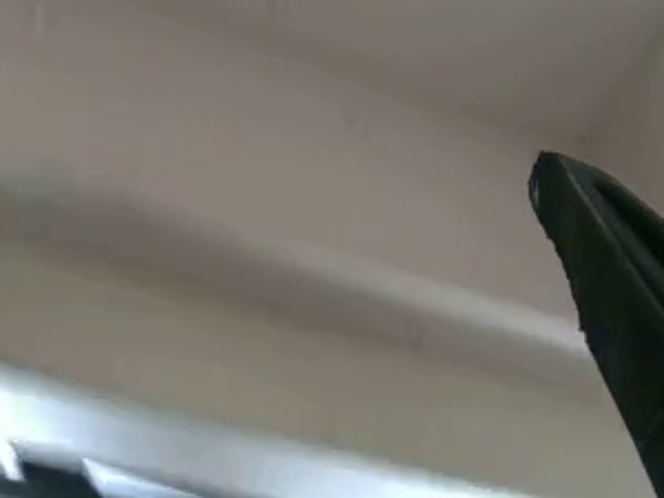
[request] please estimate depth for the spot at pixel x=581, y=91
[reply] 303 mm
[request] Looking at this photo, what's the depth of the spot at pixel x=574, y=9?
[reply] 282 mm
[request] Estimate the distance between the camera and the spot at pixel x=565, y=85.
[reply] 301 mm
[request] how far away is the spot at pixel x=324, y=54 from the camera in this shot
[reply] 278 mm
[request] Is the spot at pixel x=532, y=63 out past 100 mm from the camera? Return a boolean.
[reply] true
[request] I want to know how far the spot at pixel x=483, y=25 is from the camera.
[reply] 281 mm
